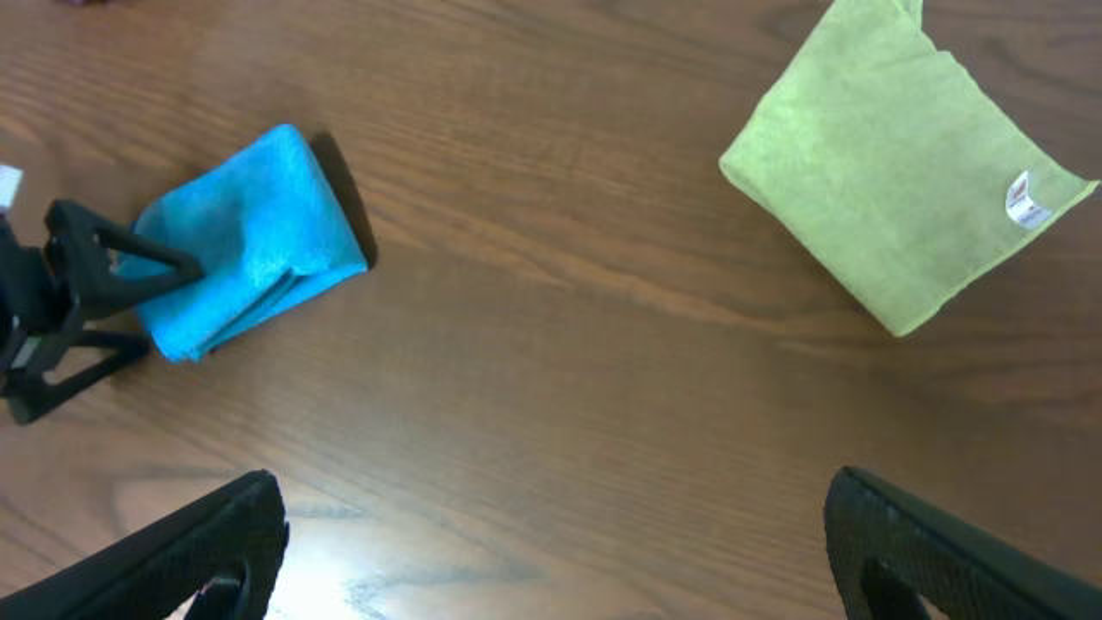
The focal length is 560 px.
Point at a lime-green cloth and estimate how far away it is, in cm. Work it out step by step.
Pixel: (879, 154)
Edge pixels: (795, 59), (994, 266)
Apparent span = sqrt((994 - 795)^2 + (266 - 59)^2) = 287 px
Actual span ≈ 19.7 cm
Distance from the camera = focal length * actual span / apparent span = 560 * 19.7 / 287 = 38.4 cm
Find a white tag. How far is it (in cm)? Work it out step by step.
Pixel: (1027, 212)
Edge pixels: (1012, 183), (1037, 226)
Apparent span = sqrt((1037 - 1012)^2 + (226 - 183)^2) = 50 px
Actual span ≈ 3.4 cm
Distance from the camera = focal length * actual span / apparent span = 560 * 3.4 / 50 = 38.1 cm
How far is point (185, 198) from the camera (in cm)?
38.4
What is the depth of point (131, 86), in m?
0.459
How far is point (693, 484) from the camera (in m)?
0.346
